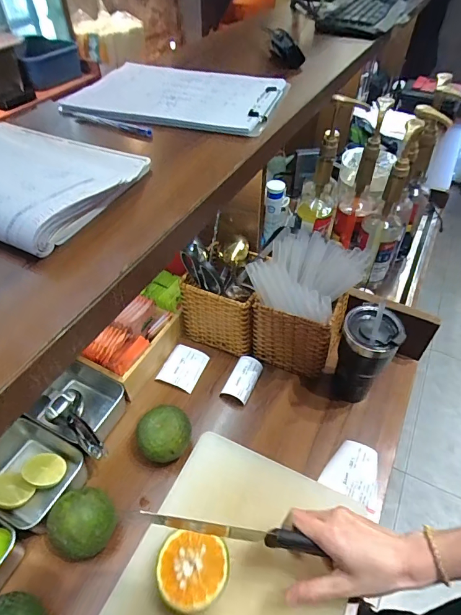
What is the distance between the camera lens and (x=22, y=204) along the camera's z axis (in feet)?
1.150

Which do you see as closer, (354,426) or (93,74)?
(354,426)

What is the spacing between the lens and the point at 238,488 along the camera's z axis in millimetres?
529

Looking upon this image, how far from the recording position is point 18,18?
1.729 metres

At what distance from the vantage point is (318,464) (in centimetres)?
55.1

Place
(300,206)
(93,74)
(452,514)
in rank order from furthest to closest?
(93,74)
(452,514)
(300,206)

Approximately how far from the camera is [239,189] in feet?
1.972

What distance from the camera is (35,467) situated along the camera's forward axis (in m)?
0.528

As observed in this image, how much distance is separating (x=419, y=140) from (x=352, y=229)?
20.6cm

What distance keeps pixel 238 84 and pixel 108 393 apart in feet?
1.813

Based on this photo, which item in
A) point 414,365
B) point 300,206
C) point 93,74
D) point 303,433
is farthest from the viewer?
point 93,74

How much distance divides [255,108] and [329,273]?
0.264 m

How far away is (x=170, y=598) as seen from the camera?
417mm

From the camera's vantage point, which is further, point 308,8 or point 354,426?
point 308,8

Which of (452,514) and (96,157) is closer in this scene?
(96,157)

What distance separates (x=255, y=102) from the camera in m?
0.569

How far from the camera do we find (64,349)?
30.4cm

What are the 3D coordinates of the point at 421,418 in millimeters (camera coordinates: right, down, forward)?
(728, 425, 1460)

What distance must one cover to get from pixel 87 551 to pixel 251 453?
239mm

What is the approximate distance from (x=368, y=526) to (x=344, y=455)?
0.157 meters

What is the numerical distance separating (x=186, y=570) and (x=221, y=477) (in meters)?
0.124

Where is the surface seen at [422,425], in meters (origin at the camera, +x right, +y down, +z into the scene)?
(0.725, 0.445, 1.442)

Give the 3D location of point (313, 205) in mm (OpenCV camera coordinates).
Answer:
(171, -211, 792)
